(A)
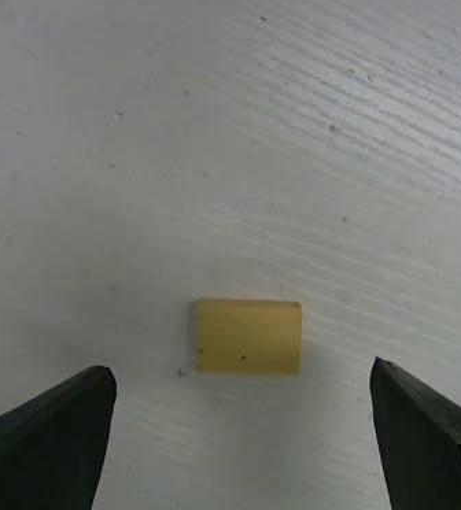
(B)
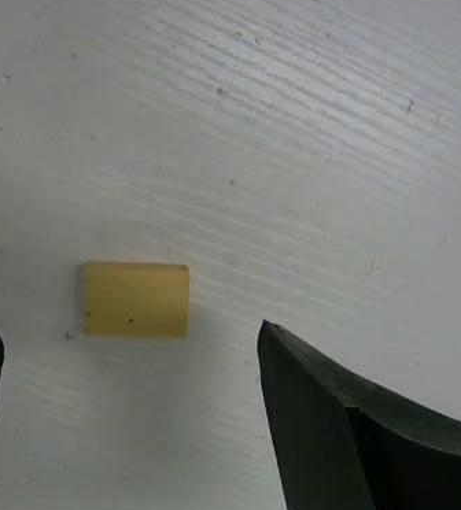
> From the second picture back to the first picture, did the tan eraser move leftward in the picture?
No
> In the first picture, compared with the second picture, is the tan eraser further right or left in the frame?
Right
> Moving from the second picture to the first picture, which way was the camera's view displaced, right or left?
Left
